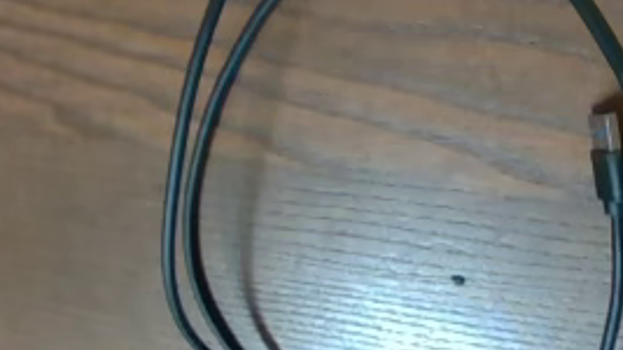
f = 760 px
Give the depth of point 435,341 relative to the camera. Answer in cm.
Approximately 29.0 cm.
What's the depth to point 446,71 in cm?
Approximately 26.8 cm.
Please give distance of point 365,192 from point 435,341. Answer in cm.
Approximately 6.5 cm.
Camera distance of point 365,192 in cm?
Approximately 28.9 cm.
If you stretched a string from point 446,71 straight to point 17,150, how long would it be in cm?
Approximately 18.8 cm.
